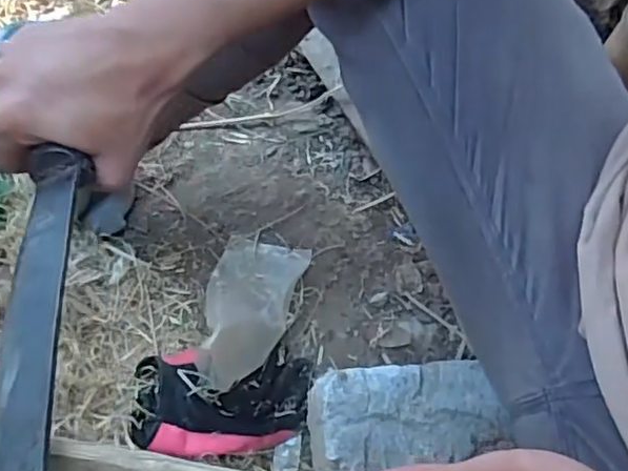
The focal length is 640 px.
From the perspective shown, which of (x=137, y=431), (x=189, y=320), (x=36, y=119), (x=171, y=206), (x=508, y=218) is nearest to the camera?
(x=36, y=119)

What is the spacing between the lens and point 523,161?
1.348 ft

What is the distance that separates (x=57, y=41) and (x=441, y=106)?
9.19 inches

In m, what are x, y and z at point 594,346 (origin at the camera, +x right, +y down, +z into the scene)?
(0.156, 0.062, 0.364)

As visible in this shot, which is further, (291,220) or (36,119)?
(291,220)

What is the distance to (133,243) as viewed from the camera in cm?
69.2

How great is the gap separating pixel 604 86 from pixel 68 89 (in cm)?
34.3

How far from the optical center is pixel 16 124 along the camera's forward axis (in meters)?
0.34

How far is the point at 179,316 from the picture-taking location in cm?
65.3

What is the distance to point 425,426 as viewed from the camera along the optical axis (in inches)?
20.28

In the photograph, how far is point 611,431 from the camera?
1.186ft

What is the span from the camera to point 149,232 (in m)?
0.70

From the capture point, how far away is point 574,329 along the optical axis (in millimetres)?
381

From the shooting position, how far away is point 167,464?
0.945 feet

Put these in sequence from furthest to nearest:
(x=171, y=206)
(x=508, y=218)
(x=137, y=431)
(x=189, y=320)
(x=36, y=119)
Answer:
(x=171, y=206) > (x=189, y=320) > (x=137, y=431) > (x=508, y=218) > (x=36, y=119)

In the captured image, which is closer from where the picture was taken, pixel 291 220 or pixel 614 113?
pixel 614 113

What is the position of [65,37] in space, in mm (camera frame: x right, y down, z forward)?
(-140, -112, 359)

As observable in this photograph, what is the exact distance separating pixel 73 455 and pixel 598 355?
0.28 metres

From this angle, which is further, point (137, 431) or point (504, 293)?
point (137, 431)

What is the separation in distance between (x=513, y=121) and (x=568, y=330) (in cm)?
13.5

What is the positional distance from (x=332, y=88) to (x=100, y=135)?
0.43 metres

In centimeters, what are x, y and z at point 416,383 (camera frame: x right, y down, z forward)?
(8.3, 12.1, 53.1)

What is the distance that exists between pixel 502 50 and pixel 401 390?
0.888 ft
